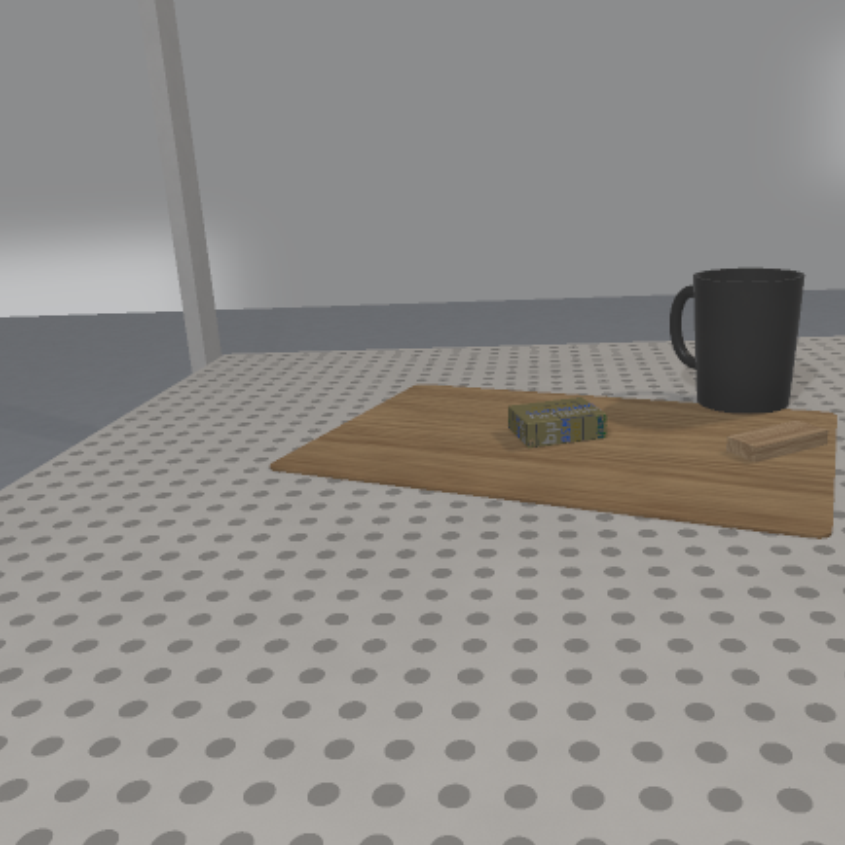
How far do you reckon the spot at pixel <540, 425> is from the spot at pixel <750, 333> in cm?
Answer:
Approximately 17.3 cm.
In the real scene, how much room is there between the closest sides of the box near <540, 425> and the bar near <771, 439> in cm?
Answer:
Approximately 8.2 cm.
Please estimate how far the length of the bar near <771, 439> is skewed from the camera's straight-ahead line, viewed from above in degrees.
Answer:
Approximately 69 deg.
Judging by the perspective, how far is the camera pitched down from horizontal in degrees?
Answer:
Approximately 17 deg.
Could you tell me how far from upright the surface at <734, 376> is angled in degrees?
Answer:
Approximately 3 deg.
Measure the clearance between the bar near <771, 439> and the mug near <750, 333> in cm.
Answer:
Approximately 5.0 cm.
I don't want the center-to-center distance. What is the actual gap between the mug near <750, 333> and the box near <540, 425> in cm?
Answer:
Approximately 9.8 cm.
